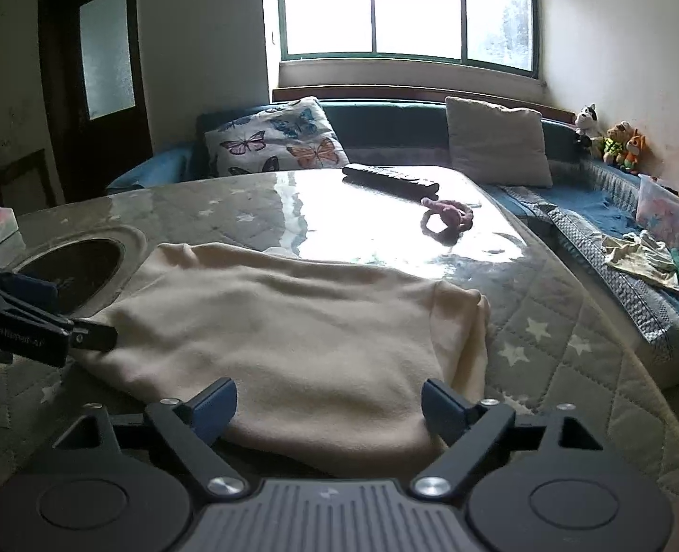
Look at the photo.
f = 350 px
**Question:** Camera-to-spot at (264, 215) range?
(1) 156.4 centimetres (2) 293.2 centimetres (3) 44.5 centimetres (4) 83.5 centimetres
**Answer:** (3)

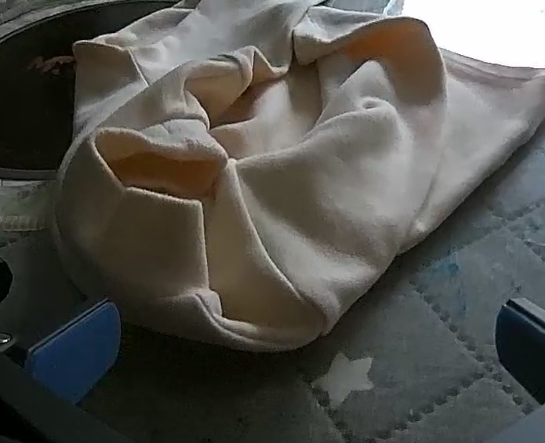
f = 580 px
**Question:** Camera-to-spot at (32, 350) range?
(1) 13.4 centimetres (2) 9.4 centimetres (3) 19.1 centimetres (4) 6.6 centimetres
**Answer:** (2)

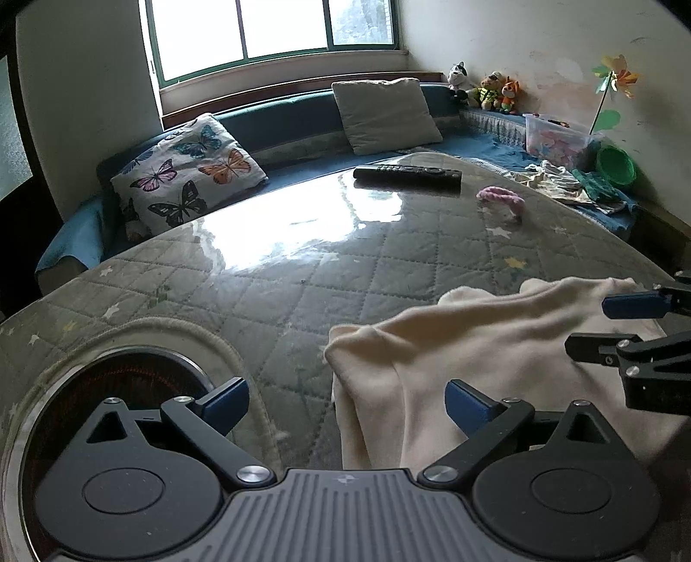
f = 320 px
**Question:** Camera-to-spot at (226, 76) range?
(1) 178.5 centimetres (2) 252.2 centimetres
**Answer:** (1)

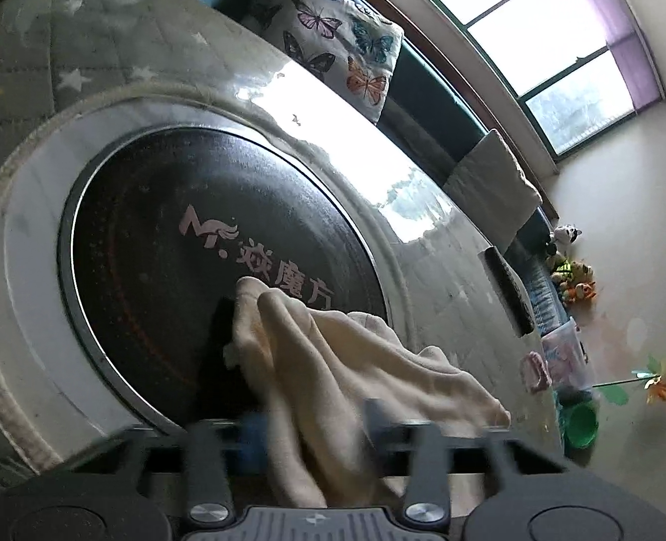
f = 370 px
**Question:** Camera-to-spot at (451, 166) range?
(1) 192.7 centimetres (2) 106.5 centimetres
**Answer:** (1)

